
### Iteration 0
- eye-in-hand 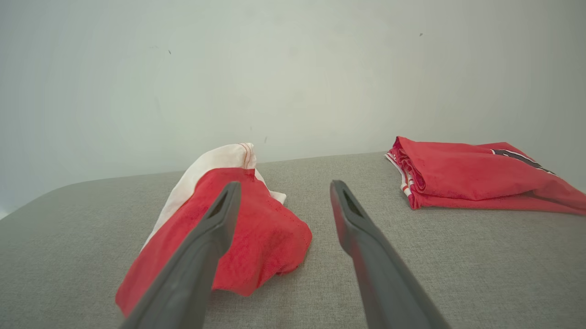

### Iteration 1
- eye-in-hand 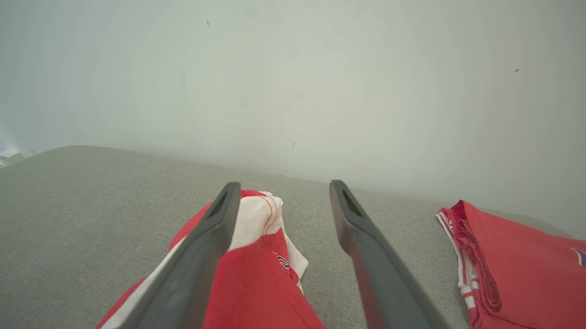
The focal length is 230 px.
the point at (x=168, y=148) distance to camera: 62 cm.
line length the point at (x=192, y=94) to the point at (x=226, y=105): 9 cm.
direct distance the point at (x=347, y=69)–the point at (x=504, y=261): 38 cm.
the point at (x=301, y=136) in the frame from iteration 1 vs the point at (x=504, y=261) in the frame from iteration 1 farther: The point at (x=301, y=136) in the frame from iteration 1.
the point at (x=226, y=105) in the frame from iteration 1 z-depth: 52 cm.
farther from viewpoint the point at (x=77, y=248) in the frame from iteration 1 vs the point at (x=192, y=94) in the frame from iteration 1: The point at (x=192, y=94) in the frame from iteration 1.
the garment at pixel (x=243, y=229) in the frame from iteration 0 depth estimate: 19 cm.
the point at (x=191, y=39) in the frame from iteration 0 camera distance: 51 cm.
